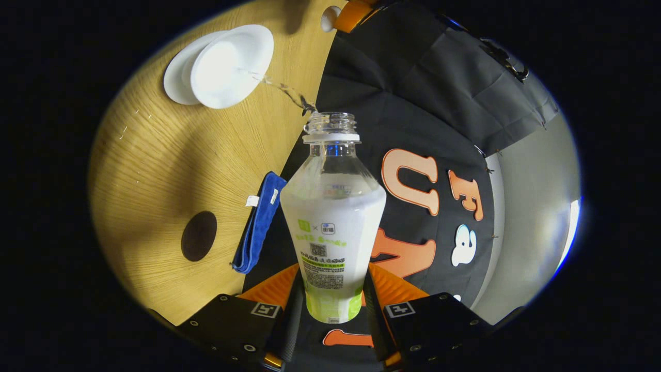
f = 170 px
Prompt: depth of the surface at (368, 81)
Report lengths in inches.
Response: 22.5 inches

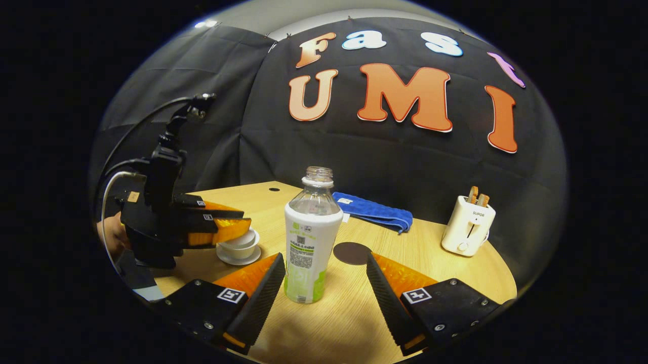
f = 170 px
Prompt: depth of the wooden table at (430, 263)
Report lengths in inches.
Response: 10.8 inches

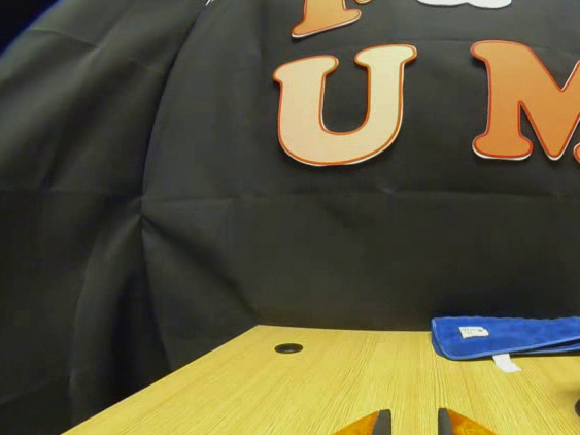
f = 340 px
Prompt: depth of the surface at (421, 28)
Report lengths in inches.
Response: 25.1 inches

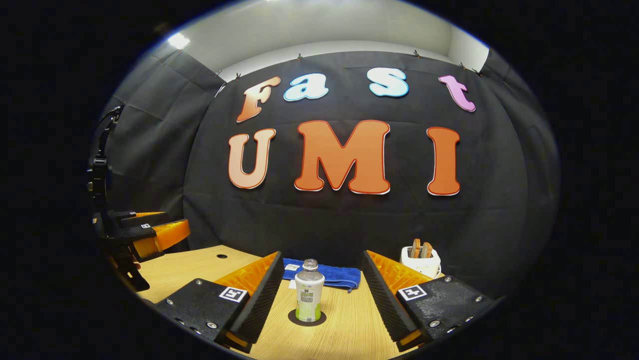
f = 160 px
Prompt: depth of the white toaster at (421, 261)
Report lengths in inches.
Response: 12.7 inches

